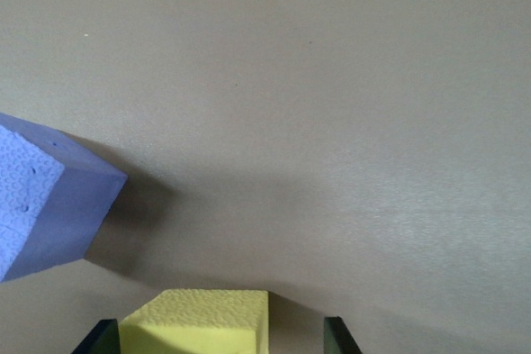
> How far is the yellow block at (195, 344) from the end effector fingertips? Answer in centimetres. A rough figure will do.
3 centimeters, roughly.
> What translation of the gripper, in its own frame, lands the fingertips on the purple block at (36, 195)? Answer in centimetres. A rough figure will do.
That's 8 centimeters to the left, 6 centimeters up and 1 centimeter back.
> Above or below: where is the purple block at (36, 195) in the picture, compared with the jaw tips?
In the picture, the purple block at (36, 195) is above the jaw tips.
